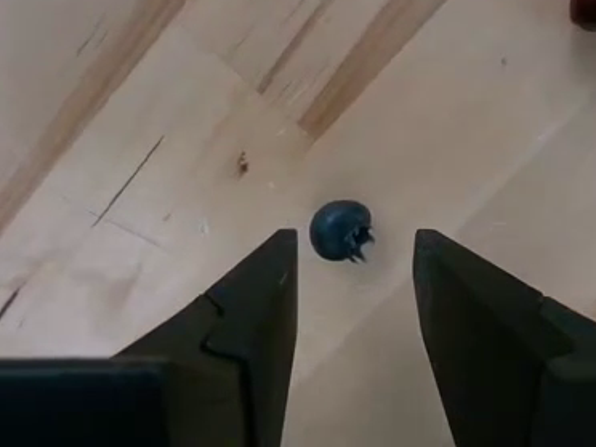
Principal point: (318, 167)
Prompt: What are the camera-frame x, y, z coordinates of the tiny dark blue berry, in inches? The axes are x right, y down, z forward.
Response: (0.2, 0.6, 4.8)

